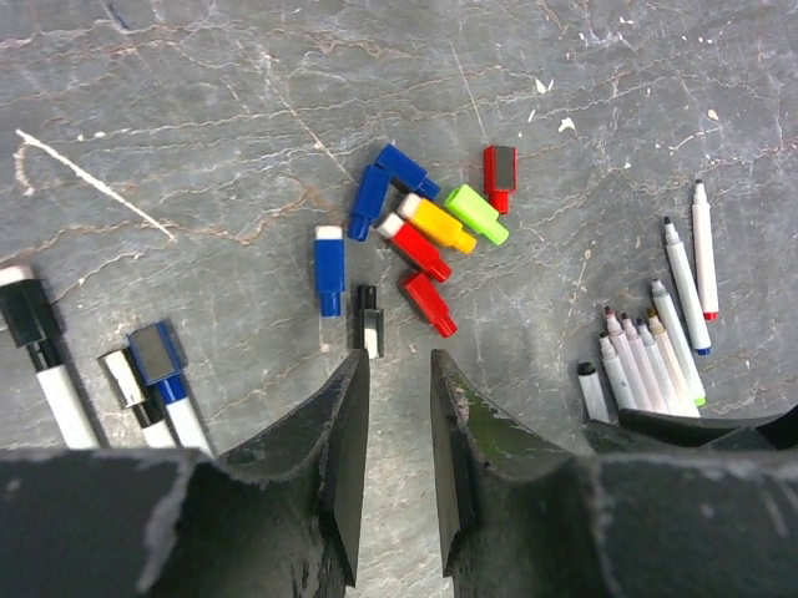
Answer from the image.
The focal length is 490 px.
* **distance, fingertips to the blue pen cap at (x=328, y=248) (cm):** 8
